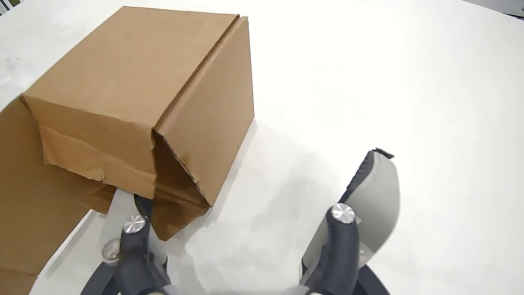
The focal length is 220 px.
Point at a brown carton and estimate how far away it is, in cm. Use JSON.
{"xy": [147, 107], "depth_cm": 7.4}
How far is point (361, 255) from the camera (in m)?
0.077
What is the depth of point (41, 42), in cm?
27.3
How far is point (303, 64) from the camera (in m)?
0.191
